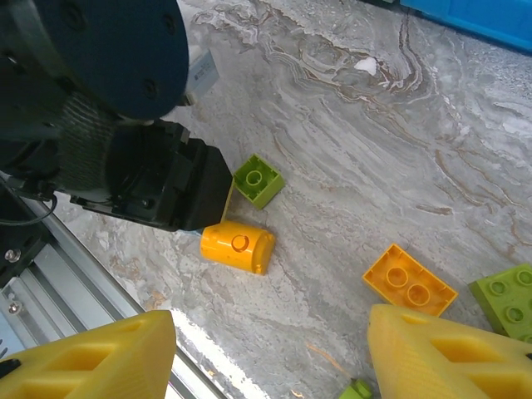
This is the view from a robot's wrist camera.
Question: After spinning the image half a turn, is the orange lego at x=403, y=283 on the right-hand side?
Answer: No

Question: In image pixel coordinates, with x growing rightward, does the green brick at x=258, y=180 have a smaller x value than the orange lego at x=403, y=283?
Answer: Yes

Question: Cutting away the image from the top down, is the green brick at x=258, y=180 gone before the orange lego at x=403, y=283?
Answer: Yes

